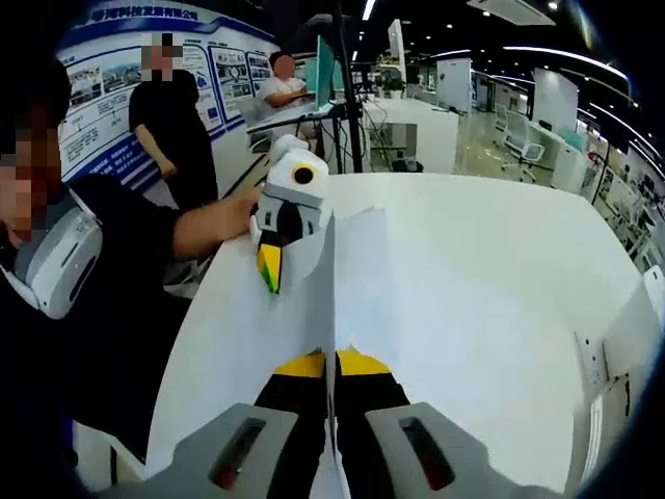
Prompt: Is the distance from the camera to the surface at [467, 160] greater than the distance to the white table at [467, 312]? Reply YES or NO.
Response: YES

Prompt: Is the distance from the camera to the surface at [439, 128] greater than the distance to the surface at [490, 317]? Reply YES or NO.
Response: YES

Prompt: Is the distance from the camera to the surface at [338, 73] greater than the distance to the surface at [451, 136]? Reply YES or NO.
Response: NO

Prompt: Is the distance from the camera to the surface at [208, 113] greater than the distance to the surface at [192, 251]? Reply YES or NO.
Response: YES

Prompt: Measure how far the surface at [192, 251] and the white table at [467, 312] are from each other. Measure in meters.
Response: 0.48 m

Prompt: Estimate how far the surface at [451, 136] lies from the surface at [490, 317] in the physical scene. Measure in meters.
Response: 1.86 m

